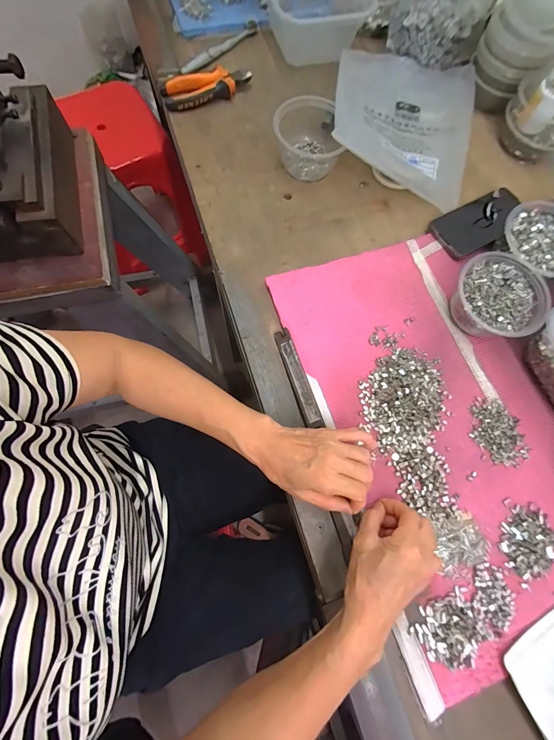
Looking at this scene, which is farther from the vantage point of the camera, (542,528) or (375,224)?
(375,224)

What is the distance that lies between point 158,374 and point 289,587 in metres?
0.358

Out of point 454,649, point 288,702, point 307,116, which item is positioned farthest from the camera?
point 307,116

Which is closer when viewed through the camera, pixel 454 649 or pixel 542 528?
pixel 454 649

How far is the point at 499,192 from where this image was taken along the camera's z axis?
0.506m

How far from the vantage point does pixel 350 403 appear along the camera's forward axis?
411mm

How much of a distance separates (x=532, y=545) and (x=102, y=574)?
44.9 centimetres

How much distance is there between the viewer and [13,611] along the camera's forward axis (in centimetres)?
20.0

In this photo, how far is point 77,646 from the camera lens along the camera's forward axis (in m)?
0.239

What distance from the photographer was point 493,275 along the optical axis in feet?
1.363

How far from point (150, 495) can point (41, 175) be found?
44.3cm

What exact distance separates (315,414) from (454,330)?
0.233 m

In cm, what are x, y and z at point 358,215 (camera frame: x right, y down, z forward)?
(12.9, -24.4, 50.6)

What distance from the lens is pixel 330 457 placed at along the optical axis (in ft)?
1.076

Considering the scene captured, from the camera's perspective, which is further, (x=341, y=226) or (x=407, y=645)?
(x=341, y=226)

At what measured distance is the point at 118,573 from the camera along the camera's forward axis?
29.0 cm

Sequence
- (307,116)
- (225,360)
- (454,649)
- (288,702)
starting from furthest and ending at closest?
(225,360)
(307,116)
(454,649)
(288,702)

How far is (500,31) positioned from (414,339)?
1.710ft

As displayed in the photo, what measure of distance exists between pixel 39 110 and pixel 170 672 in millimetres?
807

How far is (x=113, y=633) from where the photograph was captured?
0.269m

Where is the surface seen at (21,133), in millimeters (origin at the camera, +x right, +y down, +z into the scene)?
(-326, -301, 409)

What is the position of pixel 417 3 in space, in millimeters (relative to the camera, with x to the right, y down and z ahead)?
(218, -565, 496)

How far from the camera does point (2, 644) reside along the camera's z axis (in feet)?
0.634
